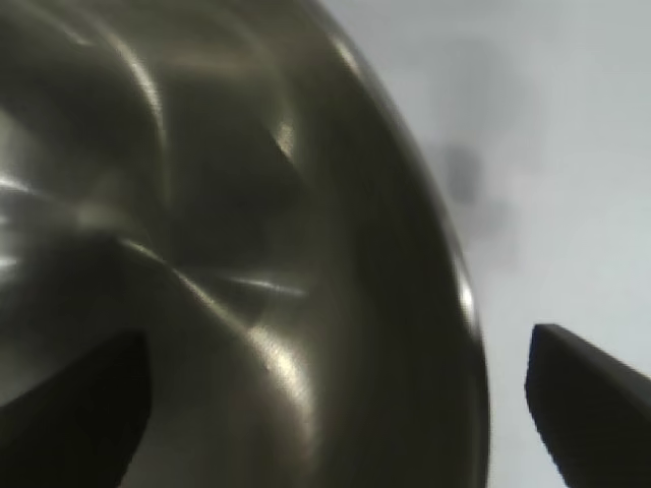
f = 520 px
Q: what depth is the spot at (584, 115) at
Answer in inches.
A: 6.7 in or so.
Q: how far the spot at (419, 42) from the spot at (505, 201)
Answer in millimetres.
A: Straight line: 61 mm.
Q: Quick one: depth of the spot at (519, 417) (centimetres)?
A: Depth: 18.8 cm.
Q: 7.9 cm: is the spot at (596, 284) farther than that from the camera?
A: Yes
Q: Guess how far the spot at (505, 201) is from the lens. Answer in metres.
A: 0.177 m.
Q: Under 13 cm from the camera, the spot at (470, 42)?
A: No
